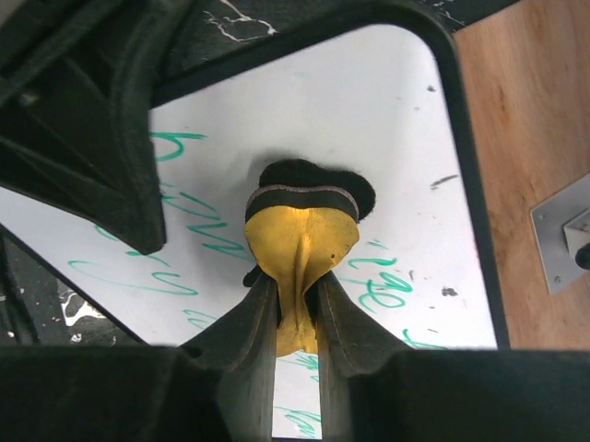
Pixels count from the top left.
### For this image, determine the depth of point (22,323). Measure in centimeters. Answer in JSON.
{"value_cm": 27.5}

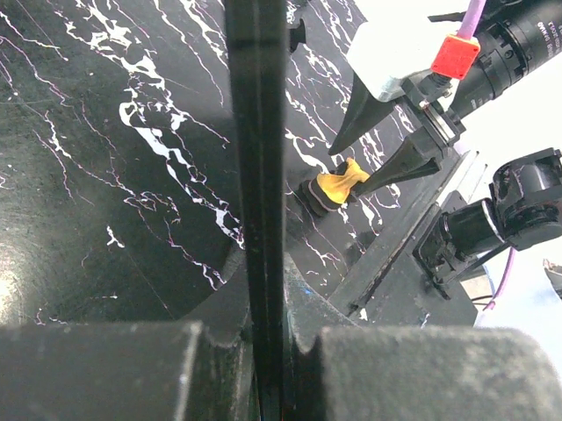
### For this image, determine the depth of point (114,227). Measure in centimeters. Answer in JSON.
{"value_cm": 23.1}

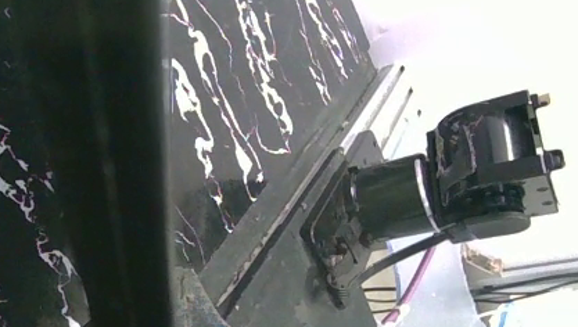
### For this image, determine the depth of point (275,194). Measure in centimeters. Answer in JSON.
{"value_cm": 41.2}

